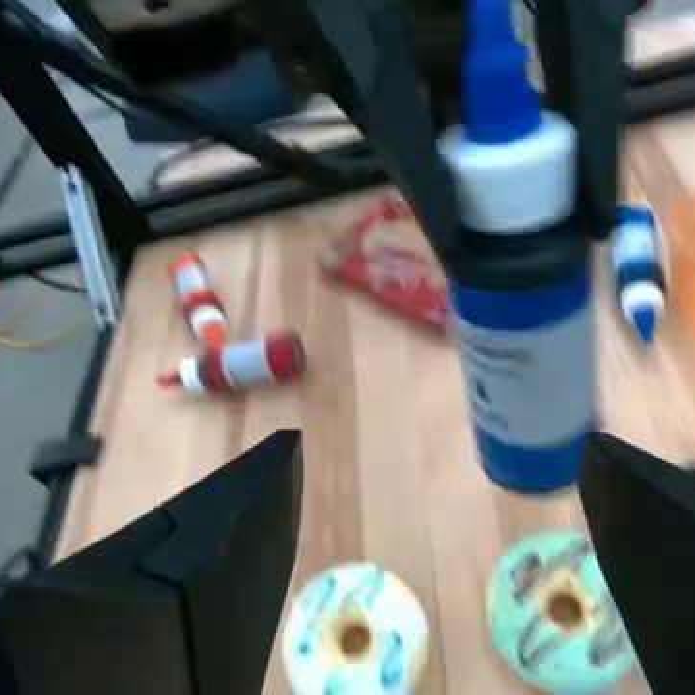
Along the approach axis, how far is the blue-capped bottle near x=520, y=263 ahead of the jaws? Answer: approximately 2.7 cm
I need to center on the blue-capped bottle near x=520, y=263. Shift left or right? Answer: right
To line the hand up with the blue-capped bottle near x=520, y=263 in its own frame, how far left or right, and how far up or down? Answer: right: 1.6 cm, up: 2.8 cm
